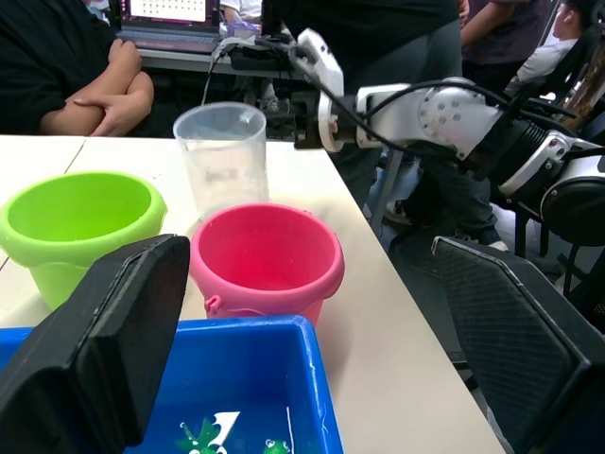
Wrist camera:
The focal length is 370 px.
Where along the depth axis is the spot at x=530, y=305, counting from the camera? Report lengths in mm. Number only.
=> 64
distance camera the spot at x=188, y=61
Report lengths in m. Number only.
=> 1.019
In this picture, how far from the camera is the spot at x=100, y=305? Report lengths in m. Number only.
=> 0.060
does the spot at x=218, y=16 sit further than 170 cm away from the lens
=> no
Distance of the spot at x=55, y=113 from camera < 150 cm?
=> yes
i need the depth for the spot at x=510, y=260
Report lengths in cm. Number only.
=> 7.4
